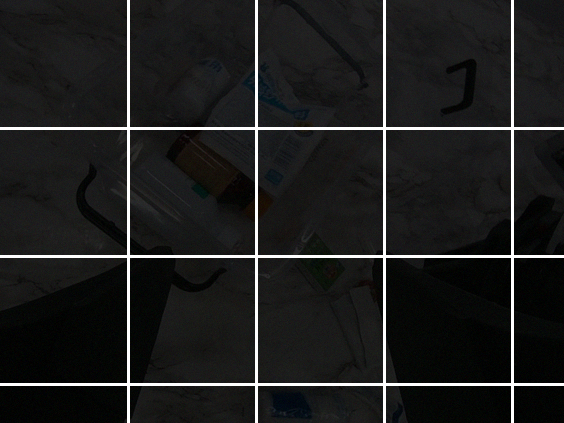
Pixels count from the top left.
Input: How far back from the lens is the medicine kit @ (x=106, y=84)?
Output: Approx. 20.4 centimetres.
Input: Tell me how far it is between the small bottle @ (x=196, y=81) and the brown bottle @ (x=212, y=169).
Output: Approx. 7.4 centimetres.
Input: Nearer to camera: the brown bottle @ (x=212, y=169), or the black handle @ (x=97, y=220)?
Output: The black handle.
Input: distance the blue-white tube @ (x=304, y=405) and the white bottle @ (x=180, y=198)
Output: Approx. 20.9 centimetres.
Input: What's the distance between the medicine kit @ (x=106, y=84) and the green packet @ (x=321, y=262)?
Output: Approx. 23.7 centimetres.
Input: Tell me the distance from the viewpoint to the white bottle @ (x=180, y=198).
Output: Approx. 27.8 centimetres.
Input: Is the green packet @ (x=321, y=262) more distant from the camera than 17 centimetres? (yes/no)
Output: Yes.
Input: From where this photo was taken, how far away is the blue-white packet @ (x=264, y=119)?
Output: Approx. 30.8 centimetres.
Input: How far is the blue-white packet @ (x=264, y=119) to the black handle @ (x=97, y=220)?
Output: Approx. 16.1 centimetres.
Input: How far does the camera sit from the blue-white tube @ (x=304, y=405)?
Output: Approx. 30.3 centimetres.
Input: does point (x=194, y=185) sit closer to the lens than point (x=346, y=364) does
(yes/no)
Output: Yes.
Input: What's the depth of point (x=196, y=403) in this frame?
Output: Approx. 29.6 centimetres.
